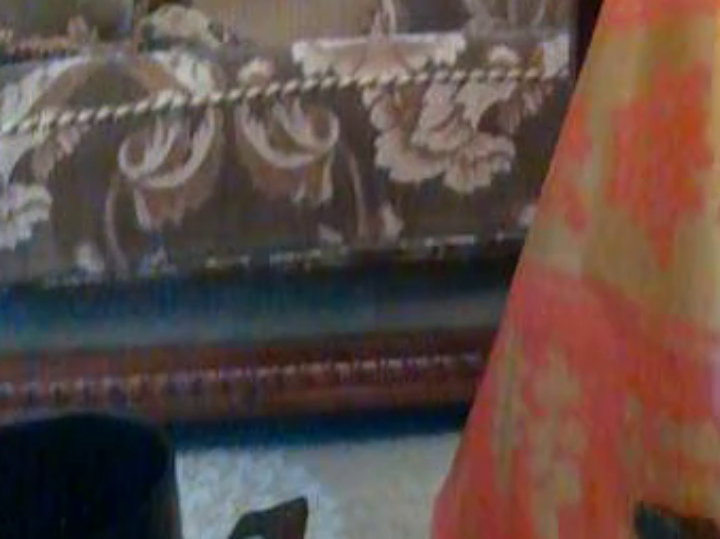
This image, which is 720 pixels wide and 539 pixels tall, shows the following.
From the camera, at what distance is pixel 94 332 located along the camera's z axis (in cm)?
104.7

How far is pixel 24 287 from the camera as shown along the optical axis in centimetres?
95.4

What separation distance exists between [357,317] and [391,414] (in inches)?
8.42

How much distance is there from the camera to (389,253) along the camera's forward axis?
36.05 inches

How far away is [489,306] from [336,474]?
30.4cm

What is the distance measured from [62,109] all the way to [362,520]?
0.564 metres

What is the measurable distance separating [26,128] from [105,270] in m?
0.163

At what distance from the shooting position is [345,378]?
103.5cm

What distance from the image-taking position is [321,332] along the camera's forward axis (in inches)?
41.08

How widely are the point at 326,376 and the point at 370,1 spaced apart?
75.1cm

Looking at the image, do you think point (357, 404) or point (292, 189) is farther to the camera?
point (357, 404)

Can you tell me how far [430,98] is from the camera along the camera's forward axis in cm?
89.9

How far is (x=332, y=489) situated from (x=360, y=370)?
5.45 inches

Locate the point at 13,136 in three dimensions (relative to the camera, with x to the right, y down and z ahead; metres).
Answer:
(-0.433, -0.125, 0.922)

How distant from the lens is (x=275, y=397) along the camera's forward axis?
1.043 meters

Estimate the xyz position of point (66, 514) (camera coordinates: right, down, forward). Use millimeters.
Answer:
(-267, 170, 659)

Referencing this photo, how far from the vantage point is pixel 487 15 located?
4.732ft

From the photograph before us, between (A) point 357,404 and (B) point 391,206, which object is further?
(A) point 357,404

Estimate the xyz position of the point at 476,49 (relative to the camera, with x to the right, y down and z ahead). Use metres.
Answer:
(0.159, -0.221, 0.923)

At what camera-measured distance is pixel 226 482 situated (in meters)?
1.073
